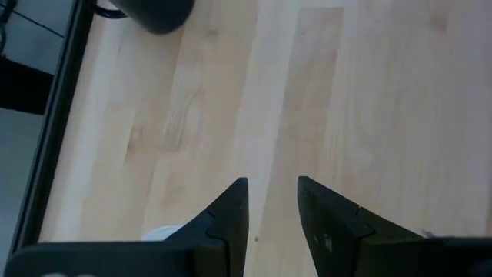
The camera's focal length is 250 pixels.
Question: vertical gripper-frame offset to the dark mug?
Answer: 3.7 in up

Question: Along the approach direction, how far is the dark mug past the fingertips?
Answer: 8.8 in

Question: Should the jaws be shifted right to match up with the dark mug?
Answer: nope

